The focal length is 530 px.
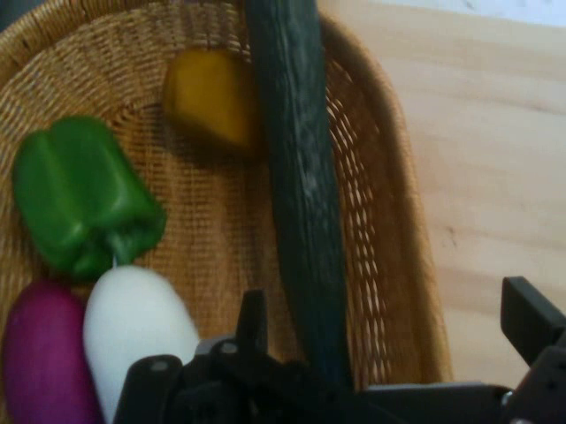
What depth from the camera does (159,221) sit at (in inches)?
12.64

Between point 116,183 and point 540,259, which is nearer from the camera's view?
point 116,183

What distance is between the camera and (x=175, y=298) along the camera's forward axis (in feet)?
0.97

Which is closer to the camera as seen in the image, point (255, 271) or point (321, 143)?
point (321, 143)

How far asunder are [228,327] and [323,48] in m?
0.18

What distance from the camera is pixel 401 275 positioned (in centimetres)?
27.4

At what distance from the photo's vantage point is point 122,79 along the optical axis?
0.36 metres

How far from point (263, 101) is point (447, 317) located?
0.587 ft

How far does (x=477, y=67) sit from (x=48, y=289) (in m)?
0.32

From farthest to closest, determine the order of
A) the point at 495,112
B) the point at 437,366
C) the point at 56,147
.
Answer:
1. the point at 495,112
2. the point at 56,147
3. the point at 437,366

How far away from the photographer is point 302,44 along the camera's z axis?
11.11 inches

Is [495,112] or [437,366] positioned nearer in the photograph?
[437,366]

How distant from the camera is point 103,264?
1.019 feet

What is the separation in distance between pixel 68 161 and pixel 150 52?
4.20 inches

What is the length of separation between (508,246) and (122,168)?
249mm

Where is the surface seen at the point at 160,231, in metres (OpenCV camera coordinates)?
(-0.076, 0.013, 0.330)

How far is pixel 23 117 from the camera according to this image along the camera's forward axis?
0.33 meters

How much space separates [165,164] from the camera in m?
0.36

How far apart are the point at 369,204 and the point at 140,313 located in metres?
0.14

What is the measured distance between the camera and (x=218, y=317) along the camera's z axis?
0.33 m

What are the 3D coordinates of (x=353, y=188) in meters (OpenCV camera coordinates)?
(0.042, -0.014, 0.321)

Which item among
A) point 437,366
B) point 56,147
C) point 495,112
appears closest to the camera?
point 437,366

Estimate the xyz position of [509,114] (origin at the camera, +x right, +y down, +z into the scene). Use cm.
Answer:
(16.1, -6.9, 38.4)
